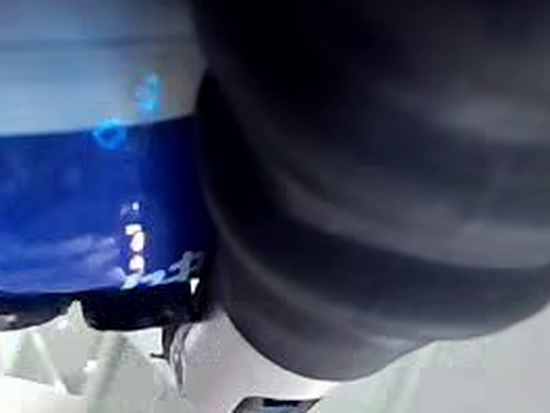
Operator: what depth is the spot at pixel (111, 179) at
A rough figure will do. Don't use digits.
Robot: eighty-one millimetres
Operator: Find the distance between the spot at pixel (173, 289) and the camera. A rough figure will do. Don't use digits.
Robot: one hundred twenty-one millimetres
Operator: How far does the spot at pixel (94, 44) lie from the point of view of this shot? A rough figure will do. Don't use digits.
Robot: seventy-one millimetres
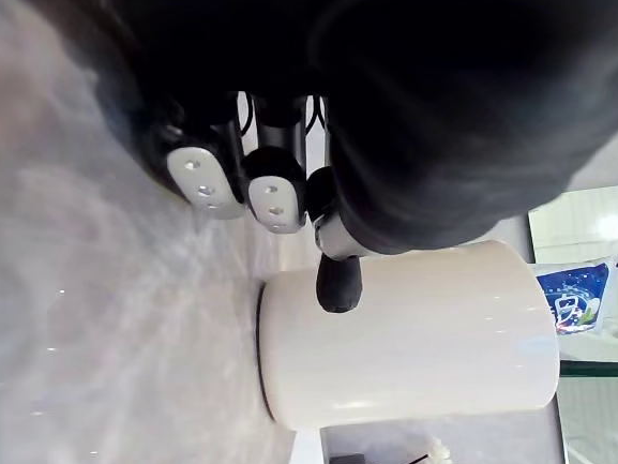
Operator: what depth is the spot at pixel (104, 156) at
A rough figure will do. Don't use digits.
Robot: seventy-eight millimetres
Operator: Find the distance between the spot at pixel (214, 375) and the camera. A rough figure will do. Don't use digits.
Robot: one hundred twenty-two millimetres
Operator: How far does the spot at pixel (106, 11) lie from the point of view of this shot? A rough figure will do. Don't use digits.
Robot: seventy-six millimetres
